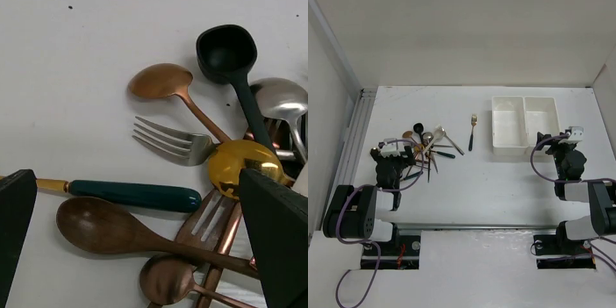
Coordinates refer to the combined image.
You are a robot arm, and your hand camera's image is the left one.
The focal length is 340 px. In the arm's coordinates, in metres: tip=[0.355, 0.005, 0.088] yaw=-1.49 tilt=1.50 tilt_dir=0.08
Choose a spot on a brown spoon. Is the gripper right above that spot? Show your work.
Brown spoon: pixel (98, 227)
Where the gripper would land: (134, 229)
Gap right in the image ≈ -0.021 m
Gap up in the image ≈ 0.001 m
Image right, in the arm's axes = (cos(yaw), sin(yaw)) = (cos(-1.49), sin(-1.49)) = (0.081, -0.997)
Image up, in the arm's axes = (-sin(yaw), cos(yaw)) = (0.997, 0.081)
Move = gap right · image right + gap up · image up = -0.021 · (0.081, -0.997) + 0.001 · (0.997, 0.081) = (-0.001, 0.021) m
Target = tip + move = (0.355, 0.005) + (-0.001, 0.021) = (0.354, 0.026) m
Distance to move = √((-0.001)² + 0.021²) = 0.021 m
Lined up (within 0.02 m)? 0.021 ≥ 0.02, so no
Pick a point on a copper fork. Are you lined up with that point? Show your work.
Copper fork: pixel (212, 218)
Where the gripper would land: (134, 229)
Gap right in the image ≈ 0.048 m
Gap up in the image ≈ 0.010 m
Image right, in the arm's axes = (cos(yaw), sin(yaw)) = (cos(-1.49), sin(-1.49)) = (0.081, -0.997)
Image up, in the arm's axes = (-sin(yaw), cos(yaw)) = (0.997, 0.081)
Move = gap right · image right + gap up · image up = 0.048 · (0.081, -0.997) + 0.010 · (0.997, 0.081) = (0.014, -0.047) m
Target = tip + move = (0.355, 0.005) + (0.014, -0.047) = (0.369, -0.042) m
Distance to move = √(0.014² + (-0.047)²) = 0.049 m
Lined up (within 0.02 m)? 0.049 ≥ 0.02, so no
